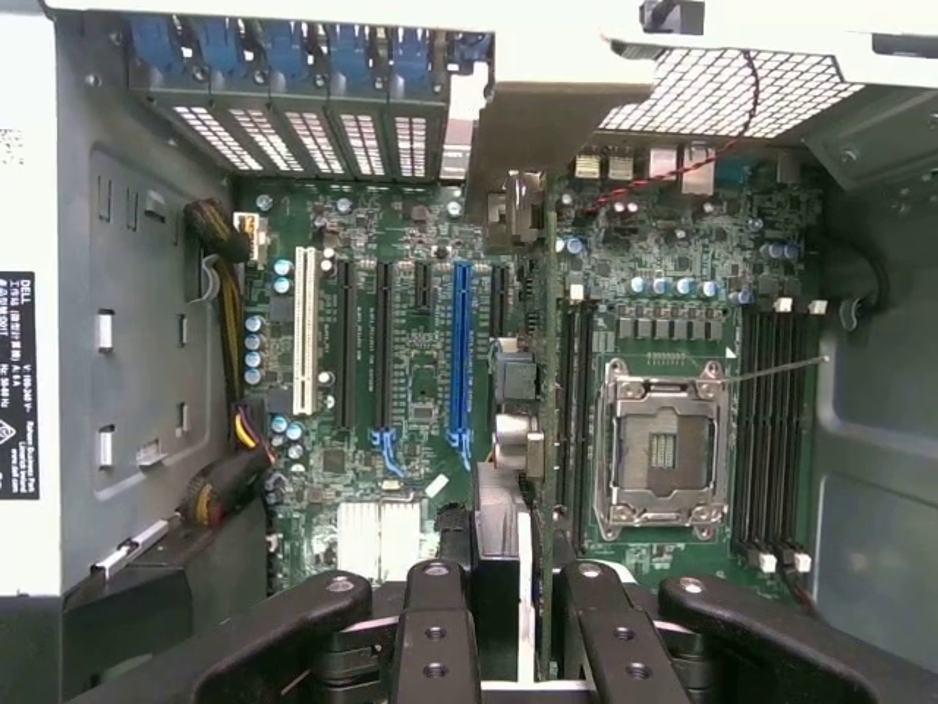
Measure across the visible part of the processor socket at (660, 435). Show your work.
Actual span ≈ 8.4 cm
Edge pixels: (660, 377), (660, 525)
Apparent span = 525 − 377 = 148 px
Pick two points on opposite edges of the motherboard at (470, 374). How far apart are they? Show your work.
Actual span ≈ 31.7 cm
Edge pixels: (246, 371), (813, 379)
Apparent span = √((813 − 246)² + (379 − 371)²) = 567 px
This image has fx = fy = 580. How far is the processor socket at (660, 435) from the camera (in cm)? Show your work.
Depth = focal length × actual span / apparent span = 580 × 8.4 / 148 = 32.9 cm
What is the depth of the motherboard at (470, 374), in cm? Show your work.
Depth = focal length × actual span / apparent span = 580 × 31.7 / 567 = 32.4 cm
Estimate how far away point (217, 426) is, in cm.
29.0
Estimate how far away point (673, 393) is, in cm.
32.2
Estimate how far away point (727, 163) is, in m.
0.31
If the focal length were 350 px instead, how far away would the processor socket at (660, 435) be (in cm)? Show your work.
Depth = focal length × actual span / apparent span = 350 × 8.4 / 148 = 19.9 cm
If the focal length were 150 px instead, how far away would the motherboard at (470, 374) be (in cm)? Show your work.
Depth = focal length × actual span / apparent span = 150 × 31.7 / 567 = 8.4 cm
